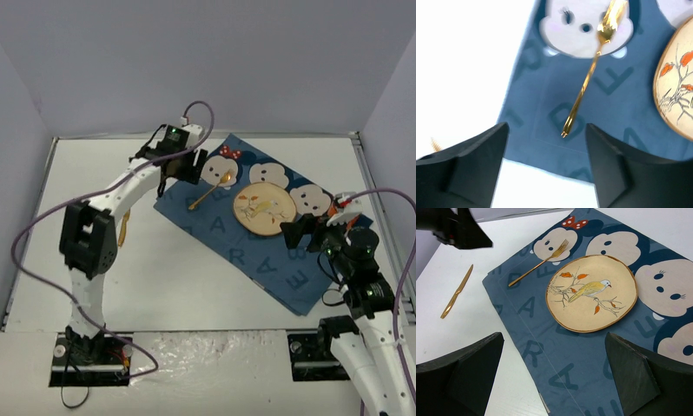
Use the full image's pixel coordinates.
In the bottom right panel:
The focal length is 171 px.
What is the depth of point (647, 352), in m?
0.094
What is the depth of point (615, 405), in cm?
28.7
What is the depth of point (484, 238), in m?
0.367
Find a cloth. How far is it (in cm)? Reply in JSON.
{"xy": [533, 316], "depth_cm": 42.4}
